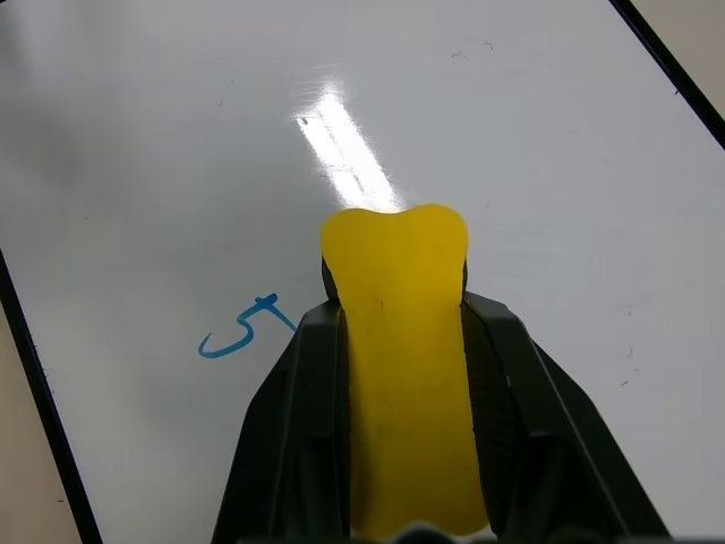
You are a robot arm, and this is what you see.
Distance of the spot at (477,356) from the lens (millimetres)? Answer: about 81 millimetres
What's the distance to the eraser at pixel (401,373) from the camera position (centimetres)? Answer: about 8.5 centimetres
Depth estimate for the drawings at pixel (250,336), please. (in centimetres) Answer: about 12.9 centimetres
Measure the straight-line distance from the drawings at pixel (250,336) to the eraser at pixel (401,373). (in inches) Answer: about 2.3 inches
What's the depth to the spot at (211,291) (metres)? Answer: about 0.132 metres
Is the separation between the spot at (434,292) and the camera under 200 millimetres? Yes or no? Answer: yes
